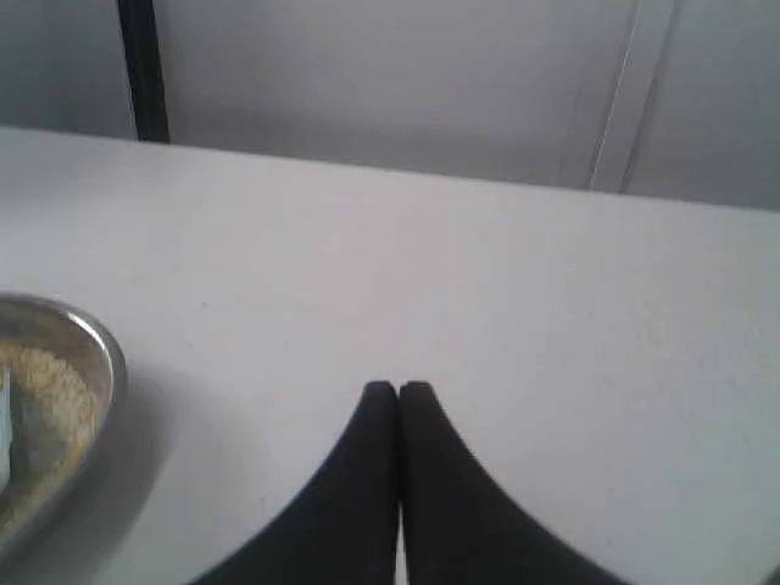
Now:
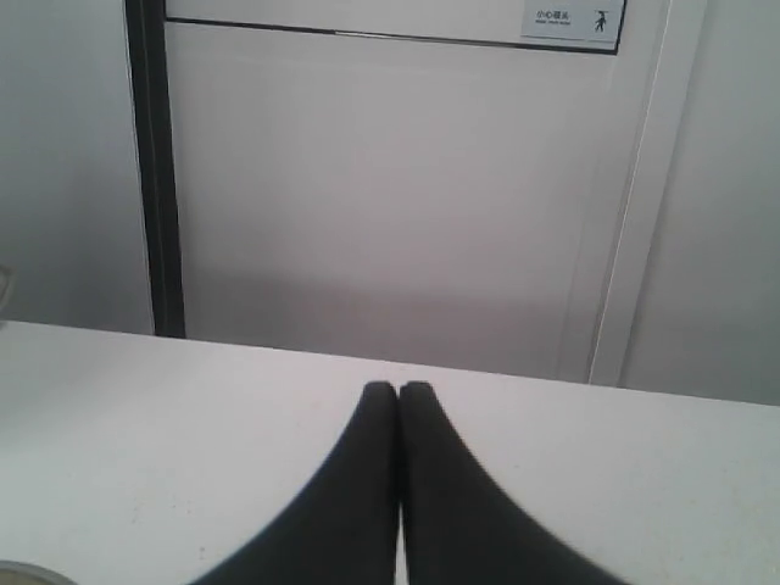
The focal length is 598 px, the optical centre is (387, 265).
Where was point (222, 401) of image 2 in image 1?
[215, 196]
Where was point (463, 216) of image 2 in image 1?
[463, 37]
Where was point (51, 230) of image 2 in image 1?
[24, 50]
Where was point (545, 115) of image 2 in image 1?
out of view
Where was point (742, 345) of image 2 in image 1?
[738, 181]
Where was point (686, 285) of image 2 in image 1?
[688, 117]
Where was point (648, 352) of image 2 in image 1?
[643, 189]
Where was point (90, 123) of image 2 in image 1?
out of view
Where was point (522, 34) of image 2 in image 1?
out of view
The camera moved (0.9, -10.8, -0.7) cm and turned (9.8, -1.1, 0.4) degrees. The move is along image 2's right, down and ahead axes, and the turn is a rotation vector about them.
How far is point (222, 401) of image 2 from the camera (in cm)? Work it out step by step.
In image 1: (215, 196)
Lens distortion: small
With the camera's turn undone = (215, 196) rotated by (-9.8, 1.1, -0.4) degrees = (228, 300)
Parallax in y = 300 − 401 = -101 px
Pixels from centre = 300 − 265 = 35 px
Depth = (focal length × move down − pixels from centre × move ahead) / parallax = (598 × (-10.8) − 35 × (-0.7)) / (-101) = (-6458.4 − (-24.5)) / (-101) = -6433.9 / (-101) = 63.7 cm
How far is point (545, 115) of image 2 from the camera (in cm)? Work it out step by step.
In image 1: out of view, so can't triangulate
Depth ≈ 91.0 cm
